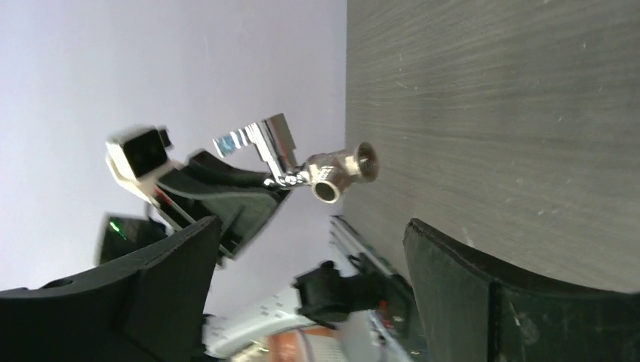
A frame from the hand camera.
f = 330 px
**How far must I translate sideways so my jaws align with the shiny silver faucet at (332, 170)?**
Right 1.3 cm

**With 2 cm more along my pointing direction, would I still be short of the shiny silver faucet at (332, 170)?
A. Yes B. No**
A.

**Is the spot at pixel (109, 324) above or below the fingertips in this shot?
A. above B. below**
B.

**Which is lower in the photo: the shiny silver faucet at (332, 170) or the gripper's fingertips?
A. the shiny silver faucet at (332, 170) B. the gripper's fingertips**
B.

